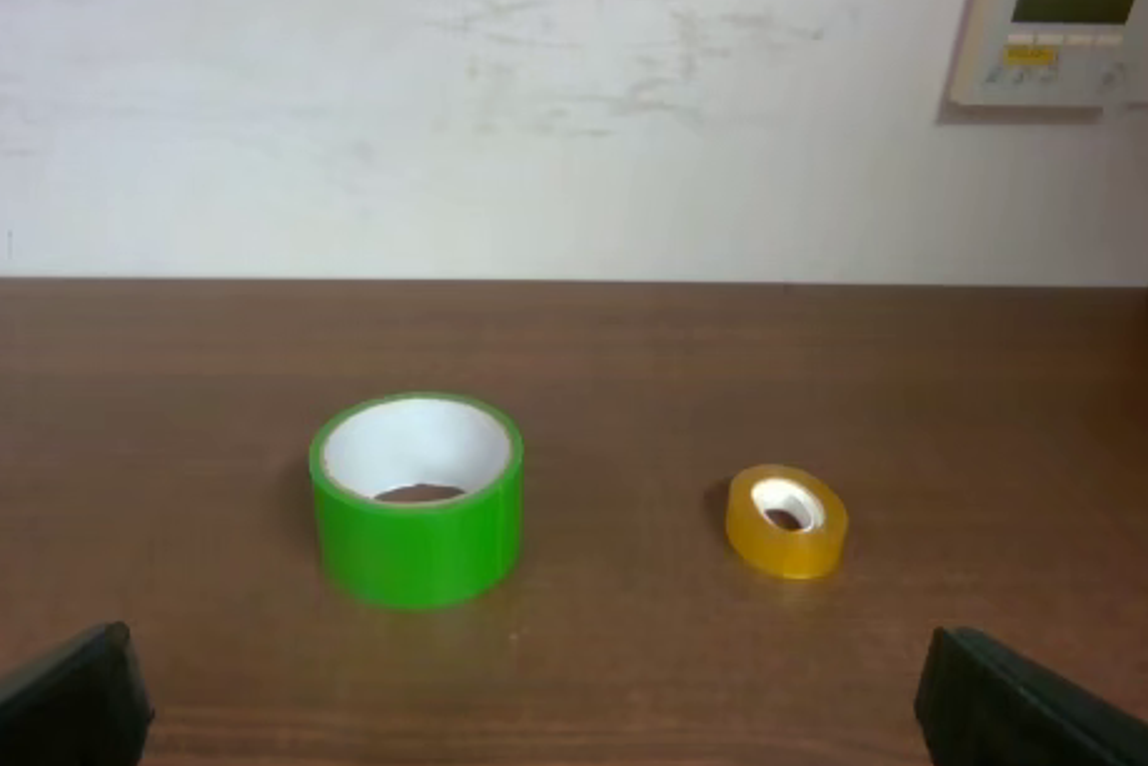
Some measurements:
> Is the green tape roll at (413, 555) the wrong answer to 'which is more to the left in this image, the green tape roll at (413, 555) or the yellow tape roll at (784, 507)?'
no
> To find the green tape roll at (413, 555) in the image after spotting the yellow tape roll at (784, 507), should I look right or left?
left
